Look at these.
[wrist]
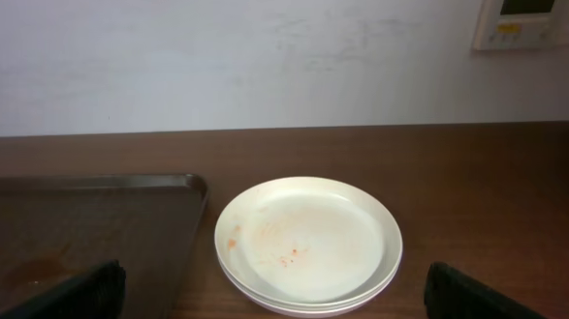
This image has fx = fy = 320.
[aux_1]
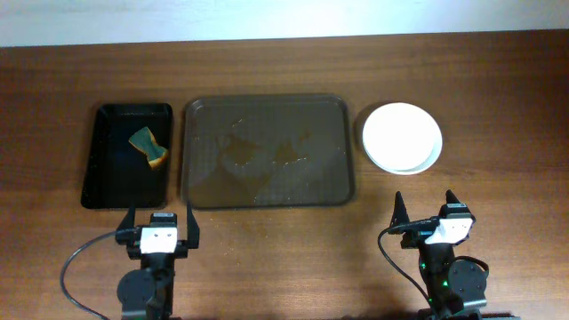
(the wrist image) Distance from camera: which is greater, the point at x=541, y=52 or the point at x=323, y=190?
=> Of the point at x=541, y=52 and the point at x=323, y=190, the camera is farther from the point at x=541, y=52.
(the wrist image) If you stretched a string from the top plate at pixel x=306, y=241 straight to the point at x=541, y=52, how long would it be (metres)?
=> The direct distance between the top plate at pixel x=306, y=241 and the point at x=541, y=52 works out to 0.57 m.
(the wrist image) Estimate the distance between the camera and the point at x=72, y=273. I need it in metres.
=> The distance from the camera to the point at x=72, y=273 is 0.31 m.
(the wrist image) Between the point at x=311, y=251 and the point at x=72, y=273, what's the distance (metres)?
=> Taking depth into account, the point at x=311, y=251 and the point at x=72, y=273 are 0.25 m apart.
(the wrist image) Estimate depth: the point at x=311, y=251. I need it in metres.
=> The depth of the point at x=311, y=251 is 0.32 m.
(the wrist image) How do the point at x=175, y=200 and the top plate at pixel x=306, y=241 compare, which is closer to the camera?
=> Comparing the point at x=175, y=200 and the top plate at pixel x=306, y=241, the smaller distance from the camera belongs to the top plate at pixel x=306, y=241.
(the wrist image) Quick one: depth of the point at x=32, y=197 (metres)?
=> The distance between the camera and the point at x=32, y=197 comes out to 0.43 m.
